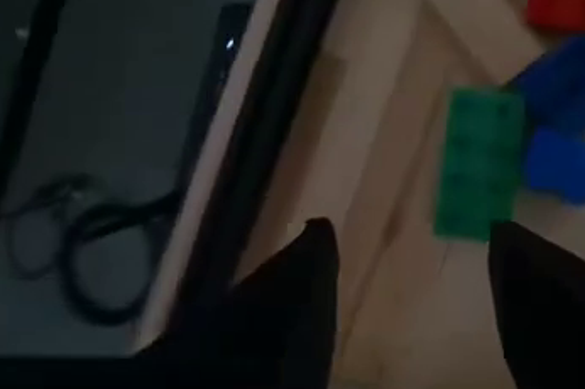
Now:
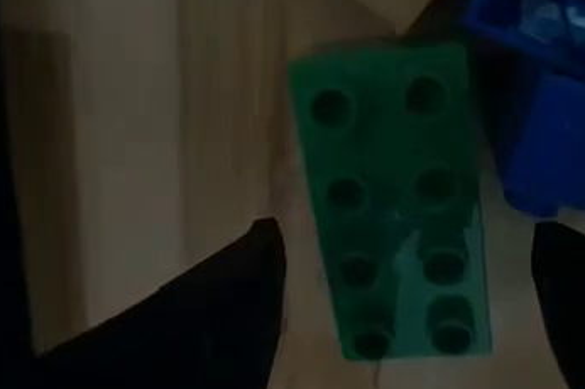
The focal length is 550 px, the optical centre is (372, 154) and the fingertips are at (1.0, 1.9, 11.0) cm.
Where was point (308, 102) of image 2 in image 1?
[459, 102]
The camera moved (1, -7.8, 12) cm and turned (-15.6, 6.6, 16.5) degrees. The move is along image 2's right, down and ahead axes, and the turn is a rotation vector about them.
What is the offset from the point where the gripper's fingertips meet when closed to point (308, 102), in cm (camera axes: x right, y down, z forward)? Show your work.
Match in image 1: (459, 102)
Lens distortion: small
With the camera's turn undone = (459, 102) rotated by (15.6, -6.6, -16.5) degrees = (357, -69)
Parallax in y = -69 − 102 = -171 px
Pixels from centre = -69 − 154 = -223 px
Depth = (focal length × move down − pixels from centre × move ahead) / parallax = (550 × (-7.8) − (-223) × 12) / (-171) = (-4290 − (-2676)) / (-171) = -1614 / (-171) = 9.4 cm
Right of the camera = (x − centre x) × depth / focal length = (308 − 372) × 9.4 / 550 = -1.1 cm
Down from the camera = (y − centre y) × depth / focal length = (102 − 154) × 9.4 / 550 = -0.9 cm
Offset = (right, down, depth) − fingertips = (-1.1, -0.9, 9.4) − (1.0, 1.9, 11.0) = (-2.1, -2.8, -1.6) cm
Would the fingertips close on that exact spot? no
